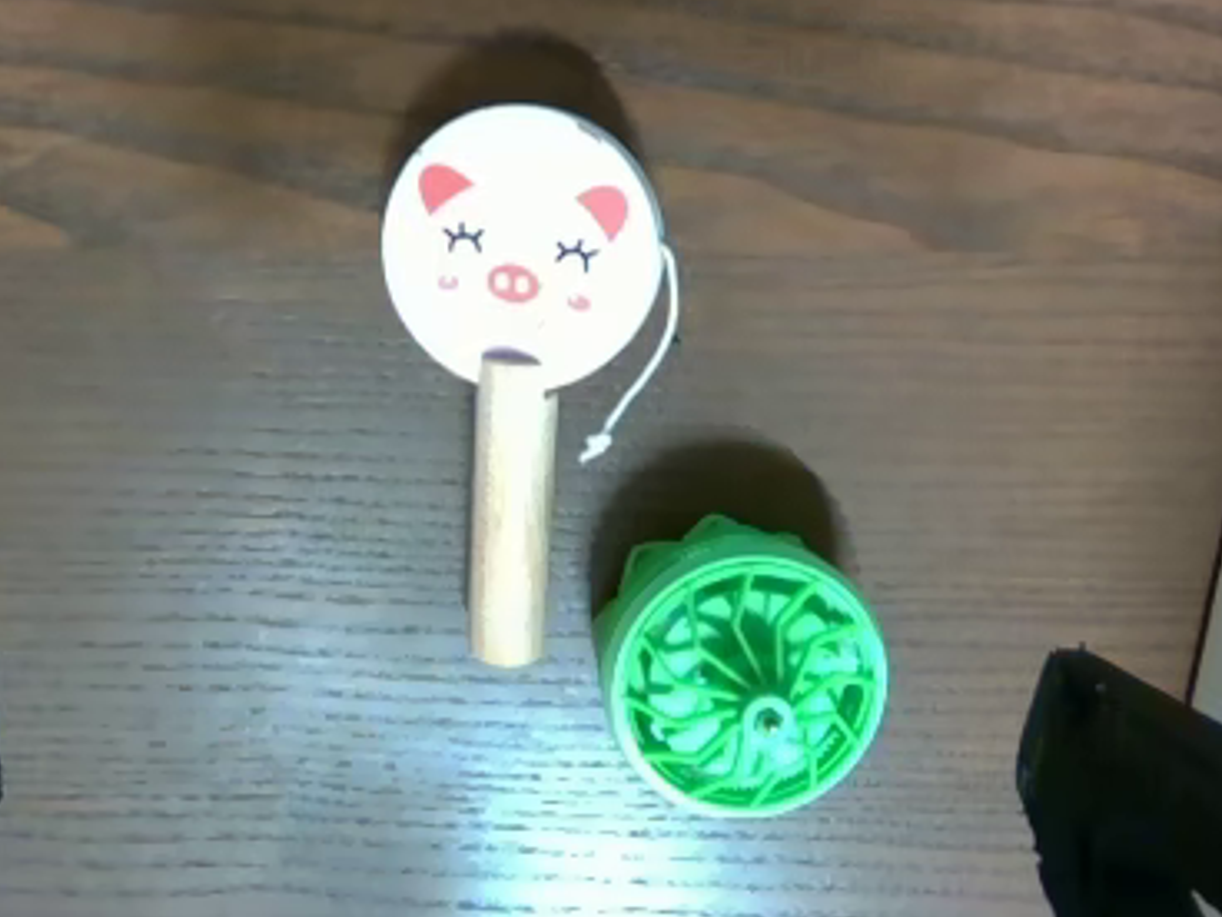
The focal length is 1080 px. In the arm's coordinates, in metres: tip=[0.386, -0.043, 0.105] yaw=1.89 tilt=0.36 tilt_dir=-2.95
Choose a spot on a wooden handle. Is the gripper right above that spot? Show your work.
Wooden handle: pixel (499, 373)
Spot straight below the gripper: (459, 440)
Gap right in the picture ~ 0.007 m
Gap up in the picture ~ 0.016 m
Picture right, in the arm's axes = (cos(yaw), sin(yaw)) = (cos(1.89), sin(1.89)) = (-0.314, 0.949)
Picture up, in the arm's axes = (-sin(yaw), cos(yaw)) = (-0.949, -0.314)
Move = gap right * picture right + gap up * picture up = 0.007 * (-0.314, 0.949) + 0.016 * (-0.949, -0.314) = (-0.017, 0.002) m
New position = tip + move = (0.386, -0.043) + (-0.017, 0.002) = (0.369, -0.041) m
Length of the move = sqrt((-0.017)**2 + 0.002**2) = 0.017 m
Lined up (within 0.02 m)? 0.017 < 0.02, so yes
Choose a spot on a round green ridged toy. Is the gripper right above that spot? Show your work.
Round green ridged toy: pixel (742, 676)
Spot straight below the gripper: (459, 440)
Gap right in the picture ~ 0.050 m
Gap up in the picture ~ -0.038 m
Picture right, in the arm's axes = (cos(yaw), sin(yaw)) = (cos(1.89), sin(1.89)) = (-0.314, 0.949)
Picture up, in the arm's axes = (-sin(yaw), cos(yaw)) = (-0.949, -0.314)
Move = gap right * picture right + gap up * picture up = 0.050 * (-0.314, 0.949) + (-0.038) * (-0.949, -0.314) = (0.020, 0.059) m
New position = tip + move = (0.386, -0.043) + (0.020, 0.059) = (0.406, 0.016) m
Length of the move = sqrt(0.020**2 + 0.059**2) = 0.062 m
Lined up (within 0.02 m)? 0.062 >= 0.02, so no
